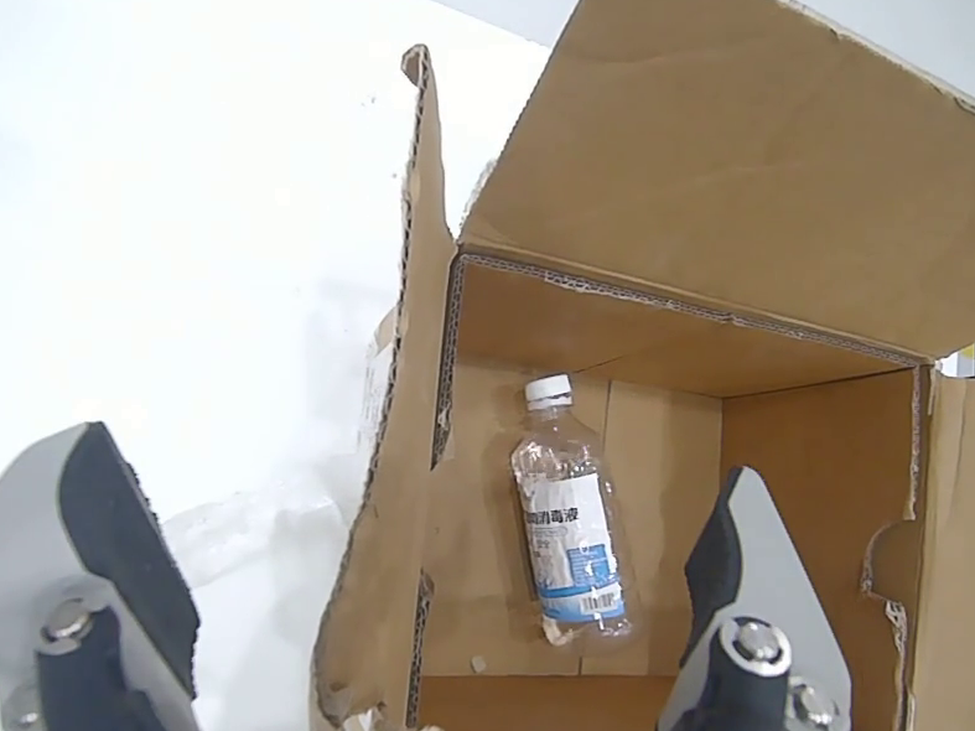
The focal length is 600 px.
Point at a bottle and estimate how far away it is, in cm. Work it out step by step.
Position in the image: (566, 494)
Edge pixels: (542, 378), (592, 633)
Size in the image = √((592 - 542)² + (633 - 378)²) = 260 px
Physical size ≈ 17.5 cm
Depth = focal length · physical size / size in the image = 600 · 17.5 / 260 = 40.4 cm
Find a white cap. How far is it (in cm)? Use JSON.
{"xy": [550, 390], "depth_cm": 40.6}
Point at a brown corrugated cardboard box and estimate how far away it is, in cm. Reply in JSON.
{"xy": [731, 218], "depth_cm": 23.1}
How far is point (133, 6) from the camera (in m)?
0.362
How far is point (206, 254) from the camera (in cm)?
37.1
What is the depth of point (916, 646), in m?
0.328
